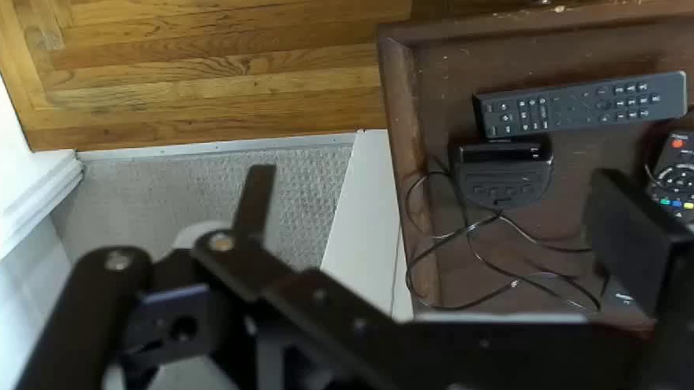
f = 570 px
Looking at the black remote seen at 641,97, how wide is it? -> Roughly 4.2 centimetres.
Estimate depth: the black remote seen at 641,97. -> The camera is 51.2 centimetres from the black remote seen at 641,97.
